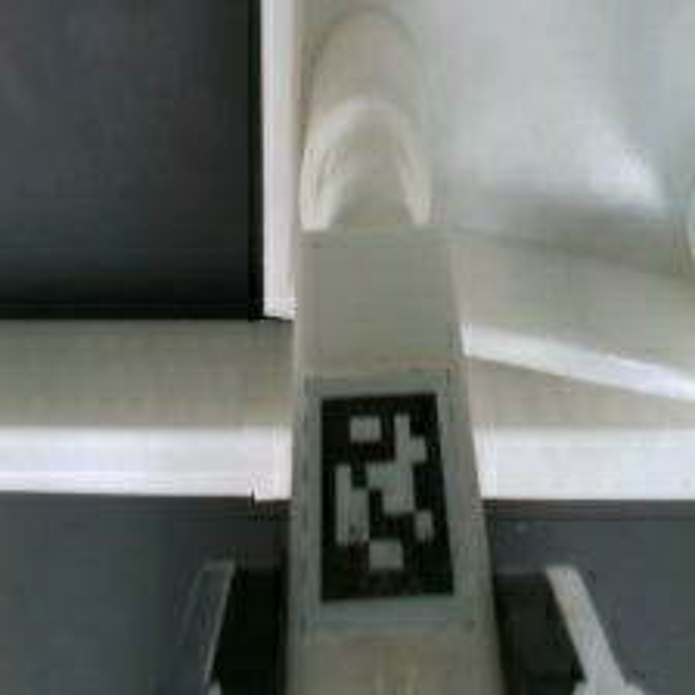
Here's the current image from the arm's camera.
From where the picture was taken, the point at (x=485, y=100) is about 138 mm away.
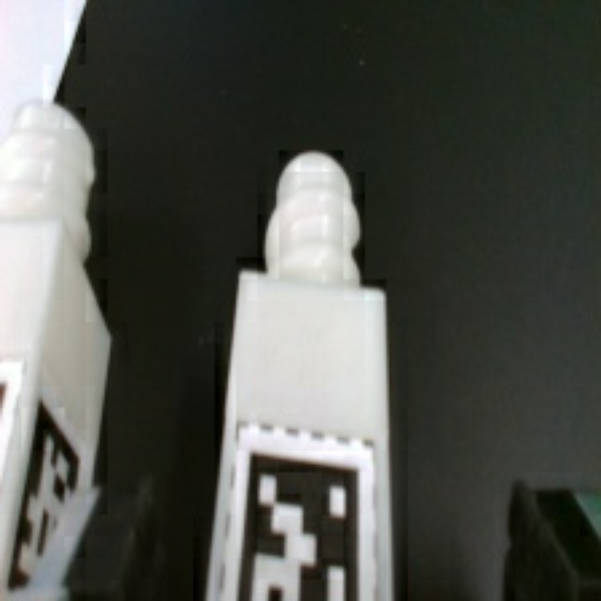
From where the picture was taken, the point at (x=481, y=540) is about 101 mm away.
